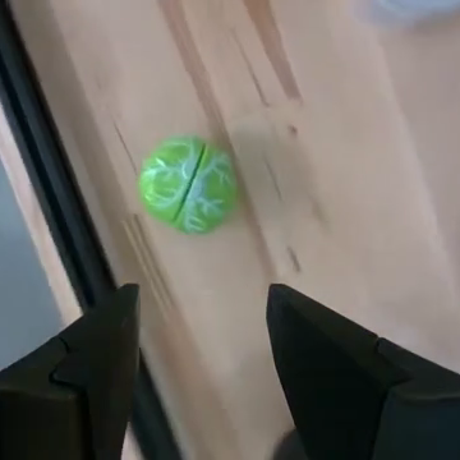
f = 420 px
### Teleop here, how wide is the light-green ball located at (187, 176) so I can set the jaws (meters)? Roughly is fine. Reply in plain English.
0.05 m

